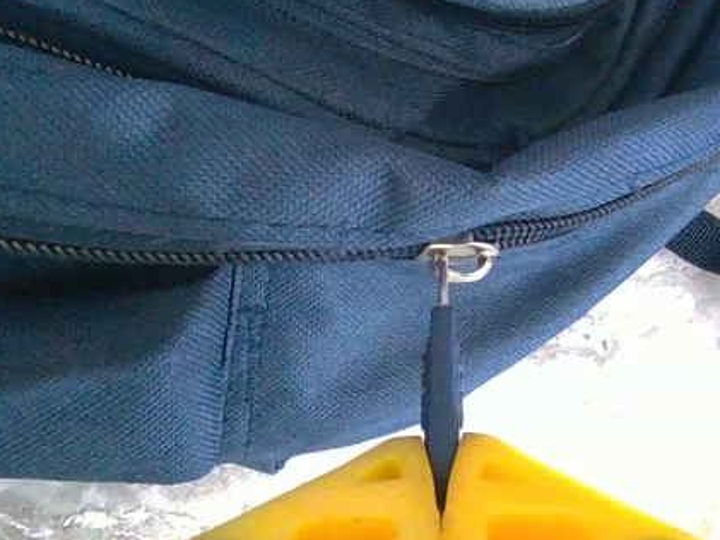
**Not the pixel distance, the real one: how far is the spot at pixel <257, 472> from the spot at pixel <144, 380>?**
0.054 metres

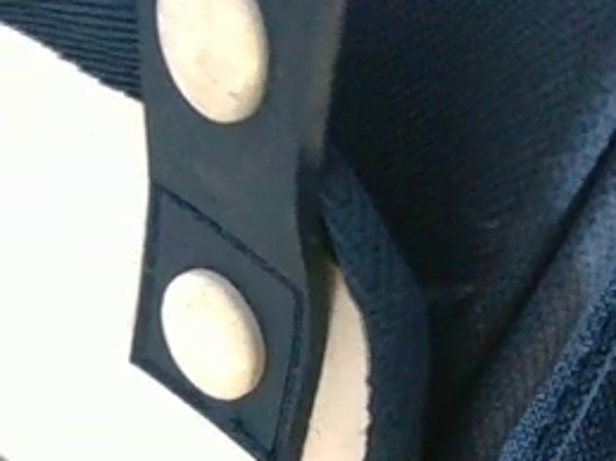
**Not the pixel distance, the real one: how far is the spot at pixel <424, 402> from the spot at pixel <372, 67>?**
0.040 metres

